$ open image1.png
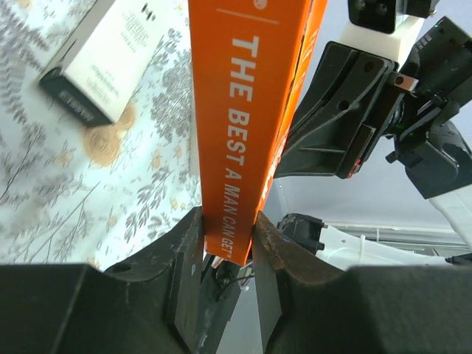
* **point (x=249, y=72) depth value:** 0.067 metres.
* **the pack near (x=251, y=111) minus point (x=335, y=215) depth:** -0.736 metres.
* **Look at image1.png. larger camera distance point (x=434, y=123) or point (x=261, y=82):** Point (x=434, y=123).
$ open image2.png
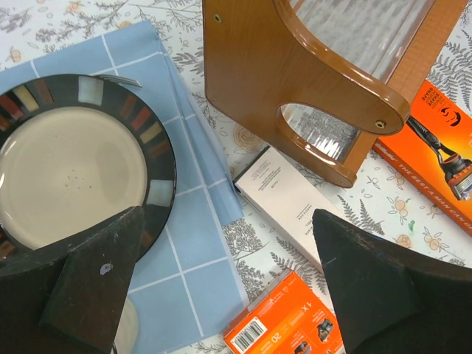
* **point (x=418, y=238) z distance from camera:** 0.339 metres.
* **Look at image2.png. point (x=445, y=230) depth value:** 0.343 metres.
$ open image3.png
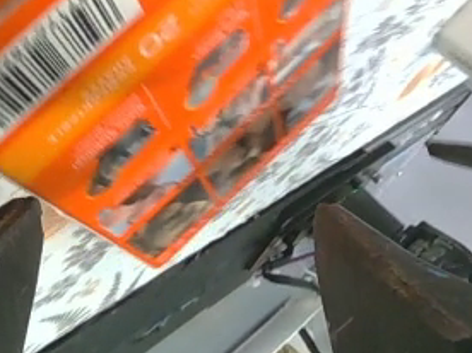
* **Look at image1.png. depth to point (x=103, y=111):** 0.232 metres.
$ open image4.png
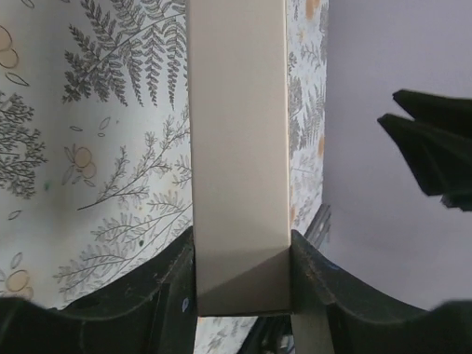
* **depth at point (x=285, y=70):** 0.119 metres.
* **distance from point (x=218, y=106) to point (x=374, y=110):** 0.597 metres.
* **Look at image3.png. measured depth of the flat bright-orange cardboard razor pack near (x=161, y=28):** 0.127 metres.
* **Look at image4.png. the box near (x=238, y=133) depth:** 0.119 metres.
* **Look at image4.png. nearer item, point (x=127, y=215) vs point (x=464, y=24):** Point (x=127, y=215).
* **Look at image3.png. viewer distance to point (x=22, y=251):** 0.132 metres.
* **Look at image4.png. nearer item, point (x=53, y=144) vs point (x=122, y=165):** Point (x=53, y=144).
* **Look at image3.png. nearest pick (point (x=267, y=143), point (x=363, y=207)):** Point (x=267, y=143).
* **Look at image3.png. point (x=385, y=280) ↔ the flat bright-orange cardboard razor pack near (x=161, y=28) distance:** 0.062 metres.
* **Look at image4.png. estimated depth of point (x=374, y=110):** 0.650 metres.
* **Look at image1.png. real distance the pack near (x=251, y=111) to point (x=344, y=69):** 0.188 metres.
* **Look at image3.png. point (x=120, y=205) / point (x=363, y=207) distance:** 0.426 metres.
